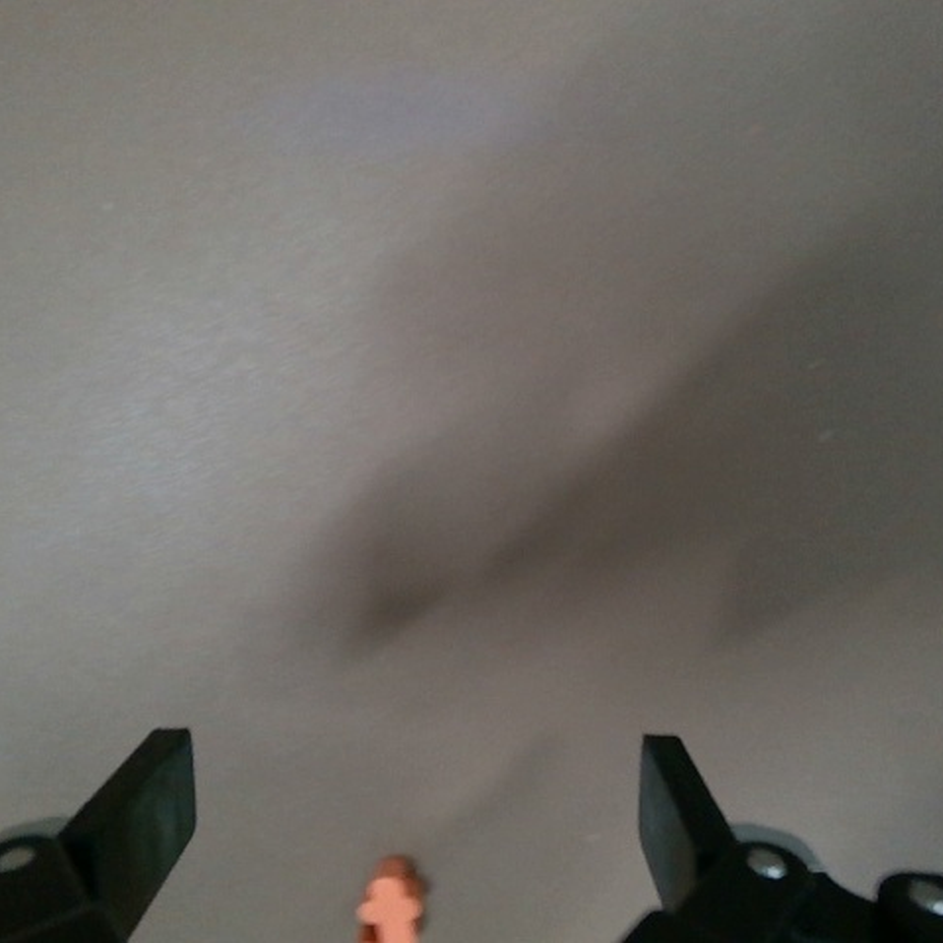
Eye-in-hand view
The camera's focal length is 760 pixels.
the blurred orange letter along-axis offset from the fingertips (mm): 38
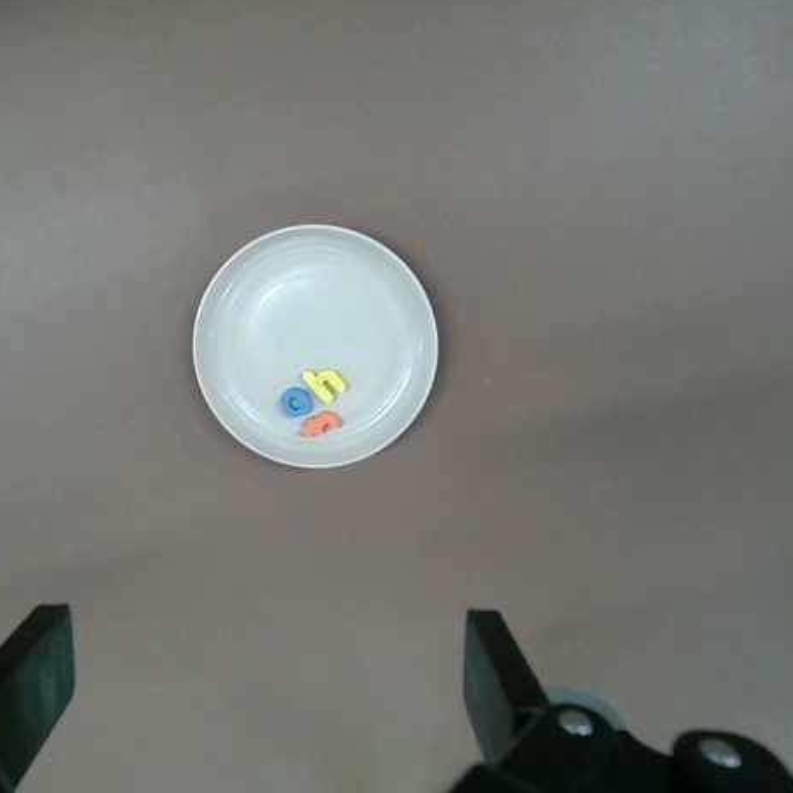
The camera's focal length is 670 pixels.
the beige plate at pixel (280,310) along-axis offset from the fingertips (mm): 403
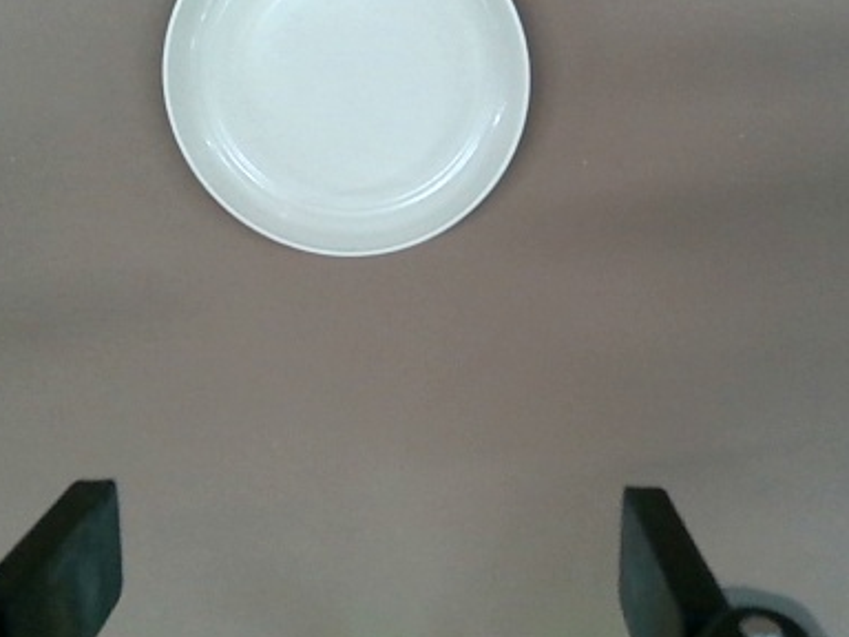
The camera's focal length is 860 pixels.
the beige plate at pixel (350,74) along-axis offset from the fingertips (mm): 331
